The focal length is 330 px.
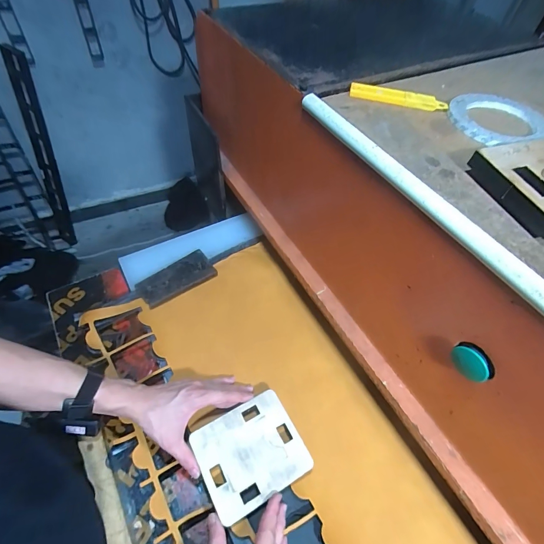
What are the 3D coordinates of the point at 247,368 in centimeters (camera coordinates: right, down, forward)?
(-4.3, 17.0, 57.6)

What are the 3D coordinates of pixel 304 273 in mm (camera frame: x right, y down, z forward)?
(59, 3, 594)

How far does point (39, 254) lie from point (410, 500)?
180.7 cm

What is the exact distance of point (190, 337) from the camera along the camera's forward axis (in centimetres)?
60.2

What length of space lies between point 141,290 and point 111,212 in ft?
5.290

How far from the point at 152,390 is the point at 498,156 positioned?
524mm

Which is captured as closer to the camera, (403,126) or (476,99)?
(403,126)

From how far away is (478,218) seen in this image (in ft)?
1.035

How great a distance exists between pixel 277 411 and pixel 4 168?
177.2 cm

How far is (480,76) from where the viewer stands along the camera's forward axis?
514 mm

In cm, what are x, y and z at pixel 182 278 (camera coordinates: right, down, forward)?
(-18.0, 1.2, 65.8)

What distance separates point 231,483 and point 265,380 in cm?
16.1

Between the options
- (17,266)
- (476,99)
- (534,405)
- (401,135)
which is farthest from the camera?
(17,266)

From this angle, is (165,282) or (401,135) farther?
(165,282)

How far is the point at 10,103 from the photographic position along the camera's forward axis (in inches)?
53.48

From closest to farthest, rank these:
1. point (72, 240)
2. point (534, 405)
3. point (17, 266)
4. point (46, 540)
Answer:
point (46, 540)
point (534, 405)
point (17, 266)
point (72, 240)

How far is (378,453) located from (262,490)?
189 millimetres

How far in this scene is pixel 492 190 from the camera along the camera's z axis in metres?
0.329

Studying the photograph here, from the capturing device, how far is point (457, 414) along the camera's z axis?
405mm

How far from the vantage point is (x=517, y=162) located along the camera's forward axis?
331 millimetres

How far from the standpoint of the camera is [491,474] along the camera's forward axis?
38.7cm

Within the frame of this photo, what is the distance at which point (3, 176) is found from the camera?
1.569 meters

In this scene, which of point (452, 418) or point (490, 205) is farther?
point (452, 418)
